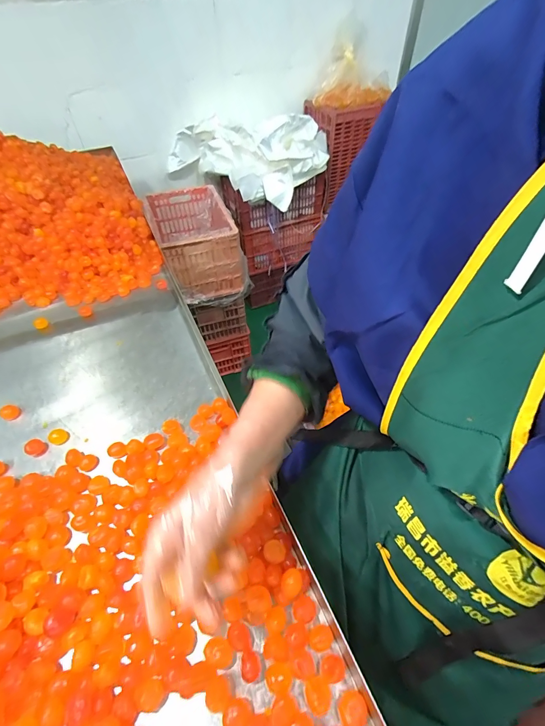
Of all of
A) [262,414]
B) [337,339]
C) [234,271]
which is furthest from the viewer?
[234,271]

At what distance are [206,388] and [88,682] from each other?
0.375 meters

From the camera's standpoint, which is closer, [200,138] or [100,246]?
[100,246]

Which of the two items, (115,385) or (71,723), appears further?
(115,385)

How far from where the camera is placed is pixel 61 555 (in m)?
0.406

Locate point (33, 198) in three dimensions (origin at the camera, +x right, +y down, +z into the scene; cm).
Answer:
(-57.5, -39.7, 80.1)

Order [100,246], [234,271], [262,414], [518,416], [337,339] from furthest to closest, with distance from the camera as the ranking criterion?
[234,271] → [100,246] → [262,414] → [337,339] → [518,416]

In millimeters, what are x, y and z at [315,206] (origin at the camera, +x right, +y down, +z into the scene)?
(220, -810, 1720)

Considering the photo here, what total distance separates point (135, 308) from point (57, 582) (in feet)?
1.651

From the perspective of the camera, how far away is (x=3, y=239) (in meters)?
0.777

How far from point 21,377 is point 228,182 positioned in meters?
1.355

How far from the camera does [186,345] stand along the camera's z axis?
2.108 feet

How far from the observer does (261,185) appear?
1.464m

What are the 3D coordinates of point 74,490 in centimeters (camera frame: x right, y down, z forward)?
(-26.9, 17.4, 45.3)

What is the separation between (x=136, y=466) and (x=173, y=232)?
1.300 meters

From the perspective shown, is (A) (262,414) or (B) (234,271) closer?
(A) (262,414)

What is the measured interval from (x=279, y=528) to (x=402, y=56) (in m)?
2.078

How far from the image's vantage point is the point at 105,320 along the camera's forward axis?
0.691 metres

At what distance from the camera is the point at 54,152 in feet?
3.103

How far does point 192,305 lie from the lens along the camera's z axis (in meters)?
1.310

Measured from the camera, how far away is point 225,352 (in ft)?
5.188

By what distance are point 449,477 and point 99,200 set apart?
3.160ft

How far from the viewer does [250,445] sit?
1.090 feet
